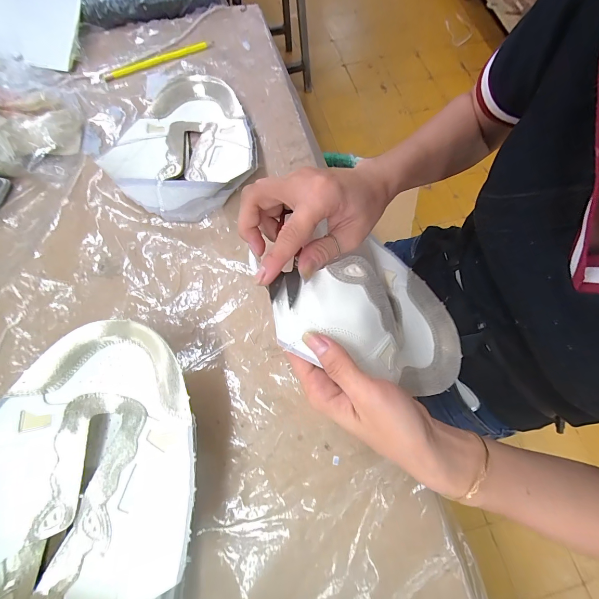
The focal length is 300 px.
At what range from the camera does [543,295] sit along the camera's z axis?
211 mm

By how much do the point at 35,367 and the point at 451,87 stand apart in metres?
1.877

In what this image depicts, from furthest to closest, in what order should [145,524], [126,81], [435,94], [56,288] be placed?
[435,94] > [126,81] > [56,288] > [145,524]

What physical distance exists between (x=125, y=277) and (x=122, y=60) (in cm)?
36.1

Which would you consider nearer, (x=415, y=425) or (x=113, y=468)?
(x=415, y=425)

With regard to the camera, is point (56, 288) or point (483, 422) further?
point (483, 422)

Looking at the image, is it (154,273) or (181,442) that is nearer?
(181,442)

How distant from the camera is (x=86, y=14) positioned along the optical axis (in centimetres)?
45.3

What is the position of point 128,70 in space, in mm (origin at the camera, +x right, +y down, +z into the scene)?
(-254, -341, 440)

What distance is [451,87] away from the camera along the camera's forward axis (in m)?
1.437

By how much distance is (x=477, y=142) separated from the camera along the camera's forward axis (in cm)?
33.3

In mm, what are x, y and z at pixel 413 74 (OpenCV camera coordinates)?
(571, -1126, 1480)

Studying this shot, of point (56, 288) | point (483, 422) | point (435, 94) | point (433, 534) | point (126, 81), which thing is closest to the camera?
point (433, 534)

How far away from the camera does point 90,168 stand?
1.217 ft

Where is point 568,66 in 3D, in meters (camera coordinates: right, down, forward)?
(0.175, -0.152, 0.193)

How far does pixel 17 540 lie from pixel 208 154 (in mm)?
408

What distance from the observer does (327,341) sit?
0.204 metres

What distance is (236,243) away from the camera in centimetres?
35.3

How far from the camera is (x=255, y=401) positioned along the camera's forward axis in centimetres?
29.6

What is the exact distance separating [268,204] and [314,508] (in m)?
0.254

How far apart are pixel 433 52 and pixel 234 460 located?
2.018 metres

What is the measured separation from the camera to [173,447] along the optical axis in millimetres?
235

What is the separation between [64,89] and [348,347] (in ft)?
1.745
